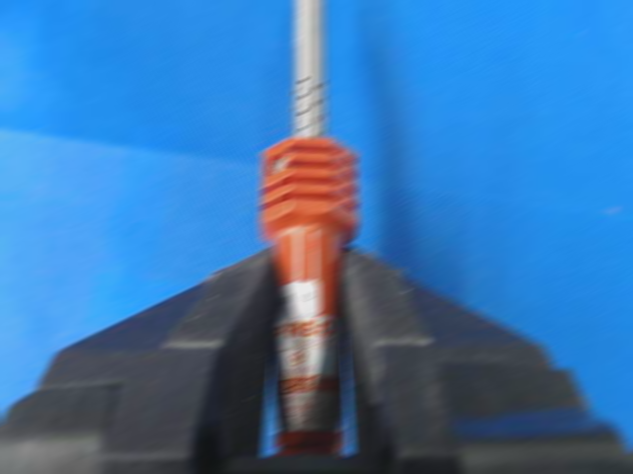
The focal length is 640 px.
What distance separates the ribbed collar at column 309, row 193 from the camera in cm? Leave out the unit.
14.6
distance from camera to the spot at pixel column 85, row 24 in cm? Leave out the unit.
22.4
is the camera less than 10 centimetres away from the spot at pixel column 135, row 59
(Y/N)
N
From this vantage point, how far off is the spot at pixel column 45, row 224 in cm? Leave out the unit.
20.4
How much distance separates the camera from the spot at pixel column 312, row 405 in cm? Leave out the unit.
13.9
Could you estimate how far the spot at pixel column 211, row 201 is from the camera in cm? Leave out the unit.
20.0
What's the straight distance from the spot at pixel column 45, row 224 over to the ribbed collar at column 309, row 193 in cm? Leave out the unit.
10.3
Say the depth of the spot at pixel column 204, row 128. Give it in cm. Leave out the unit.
20.7
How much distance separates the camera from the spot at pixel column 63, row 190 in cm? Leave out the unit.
20.7
